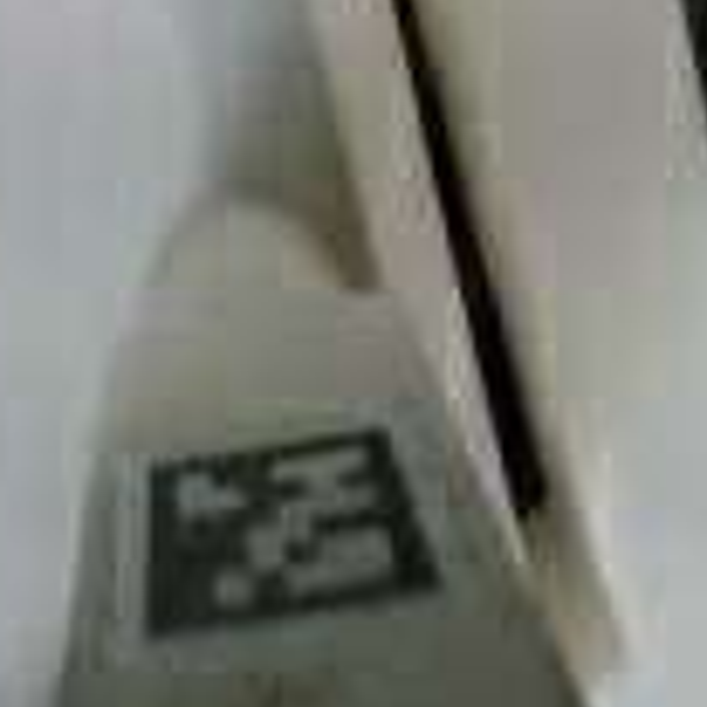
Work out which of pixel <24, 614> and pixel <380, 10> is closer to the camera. pixel <380, 10>
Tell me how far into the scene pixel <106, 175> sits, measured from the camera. 13.1 cm
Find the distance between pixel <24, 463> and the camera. 13.3 cm
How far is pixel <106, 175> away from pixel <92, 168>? 0.2 cm
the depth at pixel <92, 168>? 13.1 cm
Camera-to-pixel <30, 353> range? 13.2 cm
